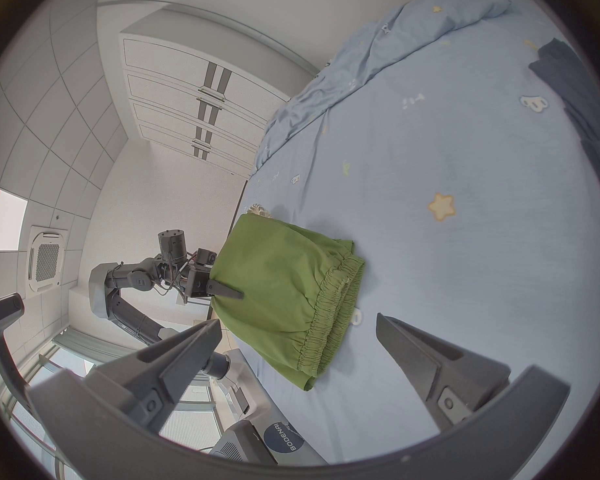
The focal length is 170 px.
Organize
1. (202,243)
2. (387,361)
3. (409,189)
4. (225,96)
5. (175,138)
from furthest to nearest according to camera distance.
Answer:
(202,243), (175,138), (225,96), (409,189), (387,361)

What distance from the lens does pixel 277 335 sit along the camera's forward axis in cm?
23.8

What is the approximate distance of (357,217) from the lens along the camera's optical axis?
28.7cm

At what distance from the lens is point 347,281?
0.748 feet

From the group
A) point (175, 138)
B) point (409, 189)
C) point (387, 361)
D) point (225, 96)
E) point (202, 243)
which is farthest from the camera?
point (202, 243)

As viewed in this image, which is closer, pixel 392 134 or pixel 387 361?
pixel 387 361

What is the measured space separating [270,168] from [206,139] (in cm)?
136.4

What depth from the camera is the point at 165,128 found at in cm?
136.9

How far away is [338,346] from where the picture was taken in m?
0.226

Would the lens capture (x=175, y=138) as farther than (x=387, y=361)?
Yes

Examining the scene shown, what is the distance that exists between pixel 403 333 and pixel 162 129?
2485 millimetres

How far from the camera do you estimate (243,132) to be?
1.425 metres

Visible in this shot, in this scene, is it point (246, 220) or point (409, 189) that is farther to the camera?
point (246, 220)

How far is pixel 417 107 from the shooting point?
8.86 inches

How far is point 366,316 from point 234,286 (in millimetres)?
225

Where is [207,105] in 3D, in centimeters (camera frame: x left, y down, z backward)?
(78.9, -116.3, -110.0)

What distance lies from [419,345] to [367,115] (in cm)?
46.2

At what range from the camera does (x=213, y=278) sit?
0.291 meters

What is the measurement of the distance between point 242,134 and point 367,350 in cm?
185.7

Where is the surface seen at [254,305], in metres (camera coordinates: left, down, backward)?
(0.078, 0.113, -0.275)

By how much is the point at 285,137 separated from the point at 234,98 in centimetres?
81.1

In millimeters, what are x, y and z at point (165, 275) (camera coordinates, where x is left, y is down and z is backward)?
(292, 79, -301)

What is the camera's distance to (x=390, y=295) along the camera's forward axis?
0.202 meters
